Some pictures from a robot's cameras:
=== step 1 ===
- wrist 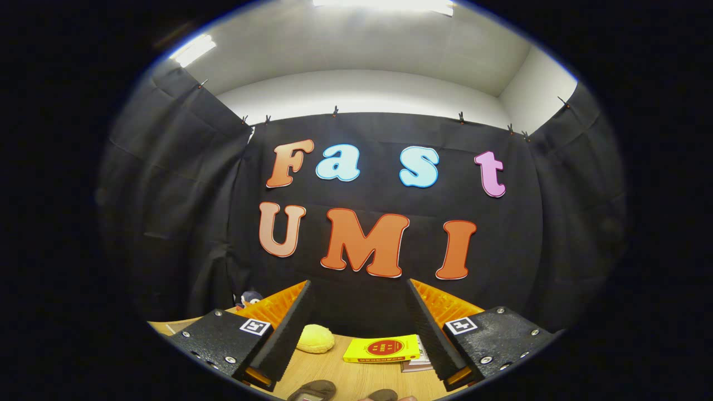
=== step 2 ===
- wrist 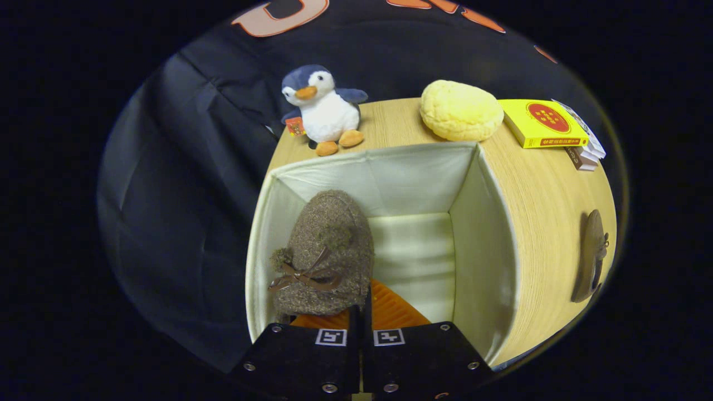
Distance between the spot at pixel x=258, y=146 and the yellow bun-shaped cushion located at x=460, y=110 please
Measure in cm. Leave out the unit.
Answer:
75.2
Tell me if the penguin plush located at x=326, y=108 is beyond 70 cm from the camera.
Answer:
no
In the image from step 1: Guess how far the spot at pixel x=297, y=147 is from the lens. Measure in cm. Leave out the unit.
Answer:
107.8
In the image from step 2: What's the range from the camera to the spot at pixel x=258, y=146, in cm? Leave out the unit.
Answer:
65.5
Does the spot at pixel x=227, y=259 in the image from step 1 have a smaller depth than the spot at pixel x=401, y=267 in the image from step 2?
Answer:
no
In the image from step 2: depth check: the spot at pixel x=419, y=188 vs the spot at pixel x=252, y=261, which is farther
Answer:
spot at pixel x=419, y=188
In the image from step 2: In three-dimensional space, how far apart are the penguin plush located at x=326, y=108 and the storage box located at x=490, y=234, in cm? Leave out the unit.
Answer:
34.5
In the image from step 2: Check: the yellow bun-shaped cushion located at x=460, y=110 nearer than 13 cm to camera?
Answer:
no
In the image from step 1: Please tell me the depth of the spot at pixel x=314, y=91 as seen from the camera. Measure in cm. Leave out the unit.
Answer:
173.6
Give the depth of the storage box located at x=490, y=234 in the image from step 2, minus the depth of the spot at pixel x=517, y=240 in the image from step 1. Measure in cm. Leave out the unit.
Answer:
-52.1
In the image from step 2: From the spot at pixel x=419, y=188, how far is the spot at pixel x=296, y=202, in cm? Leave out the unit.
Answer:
13.4
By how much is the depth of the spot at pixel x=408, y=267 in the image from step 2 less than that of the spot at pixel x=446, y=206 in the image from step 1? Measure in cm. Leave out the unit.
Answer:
51.8
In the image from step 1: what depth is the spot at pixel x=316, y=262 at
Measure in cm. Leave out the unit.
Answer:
80.8
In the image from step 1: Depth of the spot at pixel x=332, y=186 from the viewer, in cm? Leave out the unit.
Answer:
90.2
